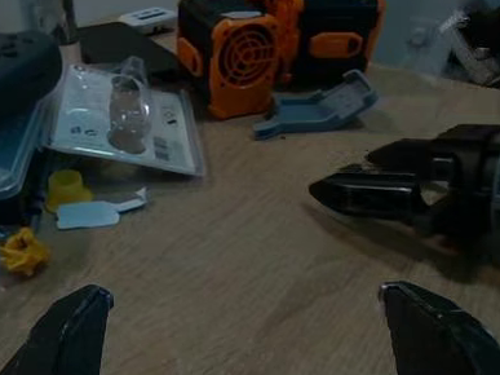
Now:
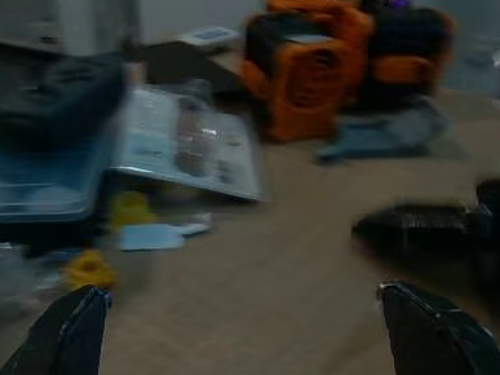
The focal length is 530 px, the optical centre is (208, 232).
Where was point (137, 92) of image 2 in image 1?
[72, 72]
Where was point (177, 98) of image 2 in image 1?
[112, 77]
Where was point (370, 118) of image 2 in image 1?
[305, 93]
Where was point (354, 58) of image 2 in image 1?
[288, 34]
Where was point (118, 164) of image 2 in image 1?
[51, 143]
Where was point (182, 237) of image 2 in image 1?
[119, 213]
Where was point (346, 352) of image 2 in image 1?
[280, 316]
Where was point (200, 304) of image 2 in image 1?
[137, 278]
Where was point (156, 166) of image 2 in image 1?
[92, 144]
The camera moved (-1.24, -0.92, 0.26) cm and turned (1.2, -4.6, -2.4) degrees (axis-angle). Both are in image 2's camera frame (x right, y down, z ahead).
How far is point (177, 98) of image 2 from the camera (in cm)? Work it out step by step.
Same point in image 1: (112, 77)
Lens distortion: small
Without the rotation = (112, 77) rotated by (-1.2, 4.6, 2.4) degrees = (162, 88)
Parallax in x = 162 - 177 = -15 px
Pixels from centre = 162 - 208 = -46 px
Depth = (focal length · move right - pixels from centre · move ahead) / parallax = (530 · (-1.24) - (-46) · 0.26) / (-15) = (-657.2 - (-11.96)) / (-15) = -645.24 / (-15) = 43.0 cm
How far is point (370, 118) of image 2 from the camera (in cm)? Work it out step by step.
Same point in image 1: (305, 93)
Lens distortion: small
Without the rotation = (305, 93) rotated by (-1.2, 4.6, 2.4) degrees = (355, 107)
Parallax in x = 355 - 370 = -15 px
Pixels from centre = 355 - 208 = 147 px
Depth = (focal length · move right - pixels from centre · move ahead) / parallax = (530 · (-1.24) - 147 · 0.26) / (-15) = (-657.2 - 38.22) / (-15) = -695.42 / (-15) = 46.4 cm
